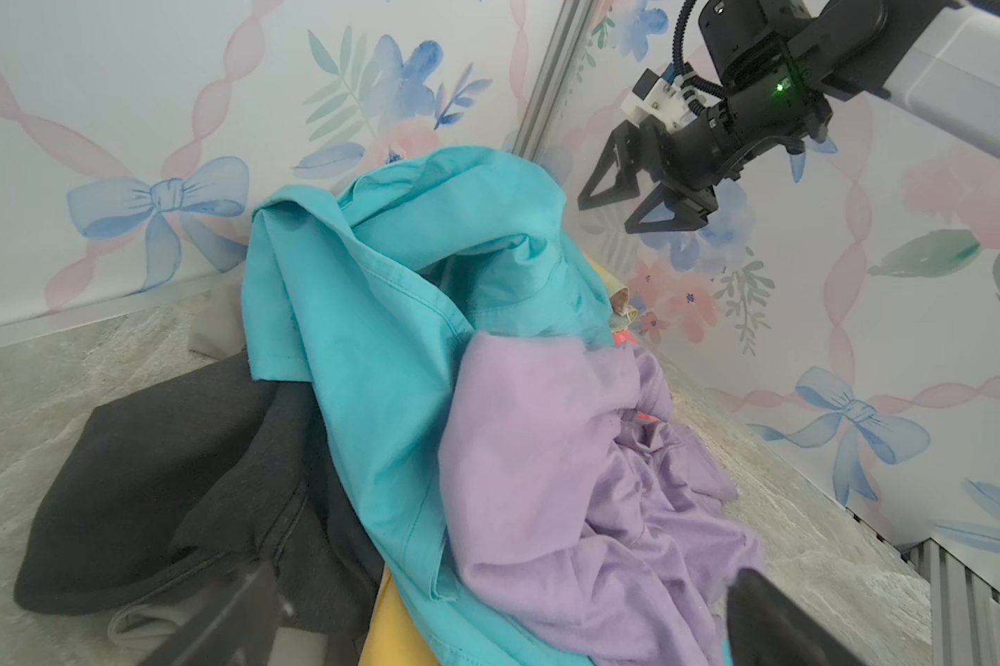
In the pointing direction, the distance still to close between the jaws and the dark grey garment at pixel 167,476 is 16.2 cm.
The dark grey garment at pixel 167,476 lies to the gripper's left.
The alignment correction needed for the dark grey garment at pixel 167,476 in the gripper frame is 20.3 cm left and 12.0 cm down.
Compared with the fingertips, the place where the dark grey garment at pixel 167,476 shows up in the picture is higher.
